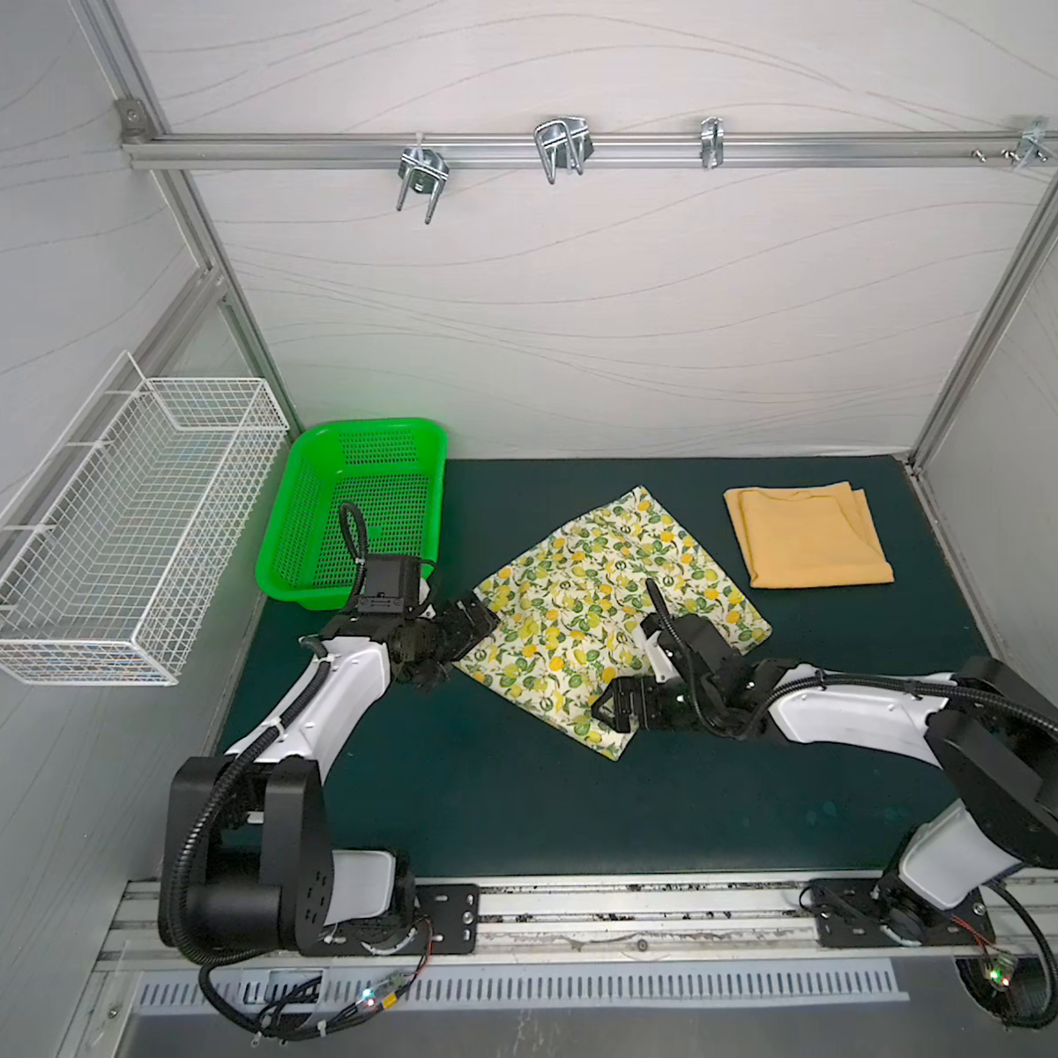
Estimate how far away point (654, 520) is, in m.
1.14
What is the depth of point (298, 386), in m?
1.14
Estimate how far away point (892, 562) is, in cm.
108.2
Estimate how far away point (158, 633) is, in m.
0.58
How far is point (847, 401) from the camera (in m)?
1.18
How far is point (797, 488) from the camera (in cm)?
116.8
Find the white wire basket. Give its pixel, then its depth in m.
(98, 568), 0.690 m
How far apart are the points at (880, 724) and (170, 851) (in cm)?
53.2
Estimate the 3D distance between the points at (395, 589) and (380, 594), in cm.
1.7
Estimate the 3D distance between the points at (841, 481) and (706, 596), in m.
0.36
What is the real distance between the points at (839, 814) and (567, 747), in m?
0.36
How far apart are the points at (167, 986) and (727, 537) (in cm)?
95.3
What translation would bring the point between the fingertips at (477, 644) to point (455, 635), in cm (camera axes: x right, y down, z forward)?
-1.0, -3.0, -10.0
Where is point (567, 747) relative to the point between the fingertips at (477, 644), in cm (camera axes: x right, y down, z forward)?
12.5, 14.1, -0.7
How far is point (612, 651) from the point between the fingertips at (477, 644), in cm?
20.1
